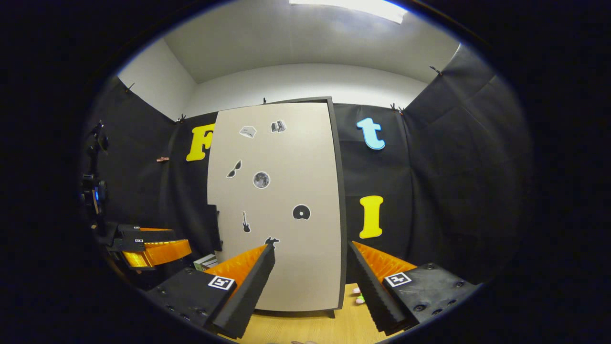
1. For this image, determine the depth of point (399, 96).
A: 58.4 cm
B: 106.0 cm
B
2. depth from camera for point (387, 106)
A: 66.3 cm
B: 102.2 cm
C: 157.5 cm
B
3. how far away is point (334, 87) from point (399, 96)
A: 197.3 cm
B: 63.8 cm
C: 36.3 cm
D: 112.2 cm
B
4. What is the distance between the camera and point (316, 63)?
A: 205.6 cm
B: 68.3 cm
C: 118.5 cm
C
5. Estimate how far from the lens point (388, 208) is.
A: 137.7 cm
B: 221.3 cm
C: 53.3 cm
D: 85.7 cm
D
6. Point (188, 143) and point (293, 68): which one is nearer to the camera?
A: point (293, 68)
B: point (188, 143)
B
